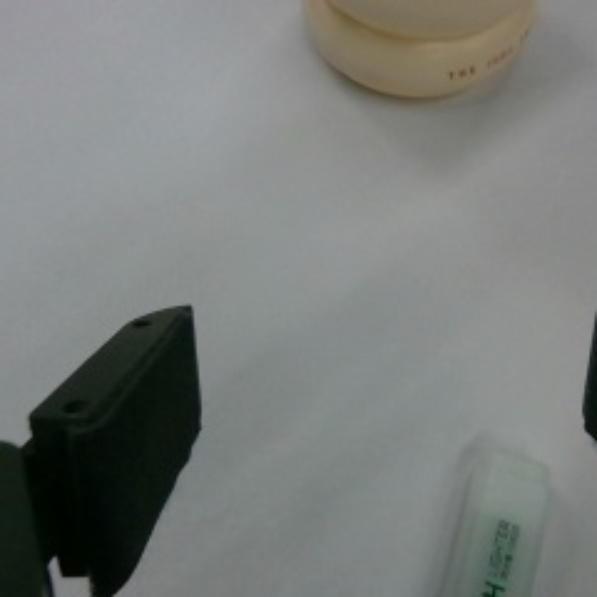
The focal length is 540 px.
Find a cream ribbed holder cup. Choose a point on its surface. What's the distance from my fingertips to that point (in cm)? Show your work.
Where the fingertips would meet: pixel (394, 334), depth ~ 11.4 cm
Cream ribbed holder cup: pixel (416, 48), depth ~ 20.9 cm
Forward = object depth - fingertip depth = 20.9 - 11.4 = 9.5 cm
Right of the fingertips ~ 1.7 cm
Down from the fingertips ~ -10.5 cm
Straight-line distance = sqrt(forward**2 + right**2 + down**2) = sqrt(9.5**2 + 1.7**2 + (-10.5)**2) = 14.3 cm
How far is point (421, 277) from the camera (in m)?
0.210
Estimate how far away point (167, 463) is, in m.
0.083
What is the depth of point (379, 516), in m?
0.178
